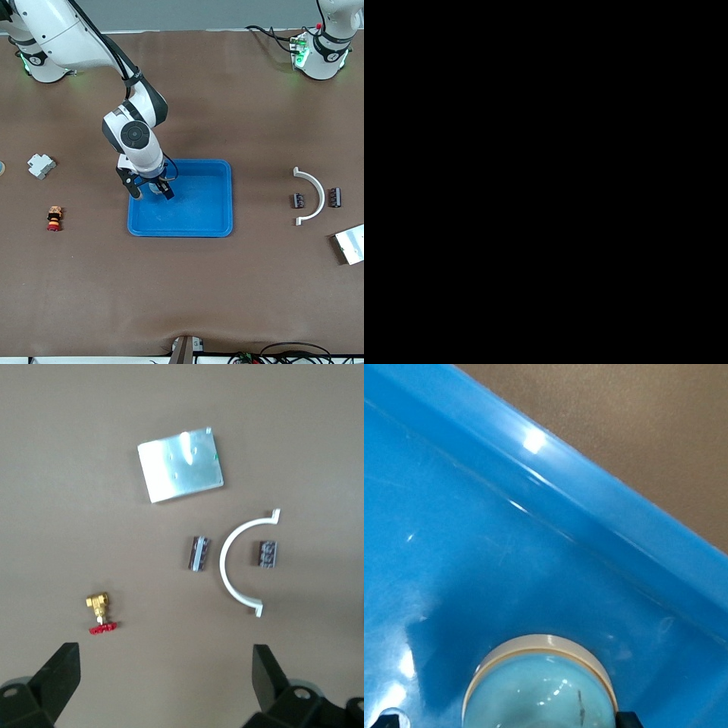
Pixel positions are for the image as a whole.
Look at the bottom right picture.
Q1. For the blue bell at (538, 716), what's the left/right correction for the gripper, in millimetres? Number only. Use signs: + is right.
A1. +13

